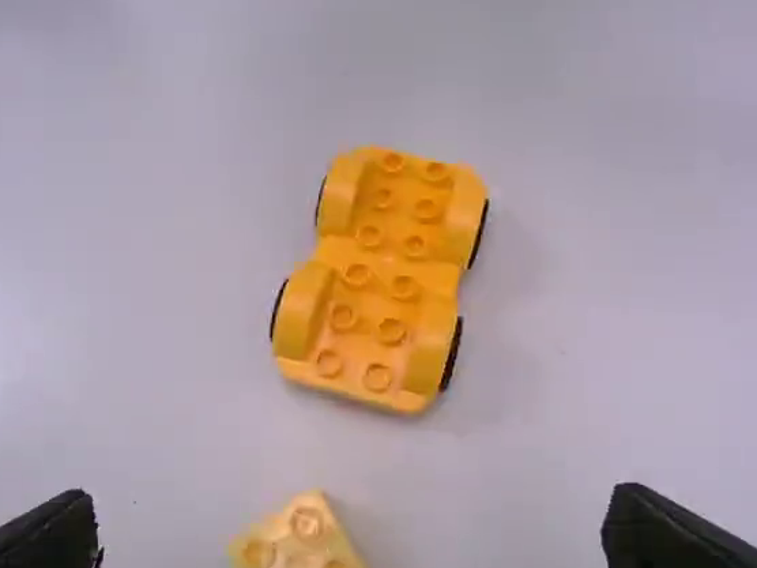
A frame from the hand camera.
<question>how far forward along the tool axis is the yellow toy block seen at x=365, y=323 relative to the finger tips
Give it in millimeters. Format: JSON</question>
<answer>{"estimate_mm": 89}</answer>
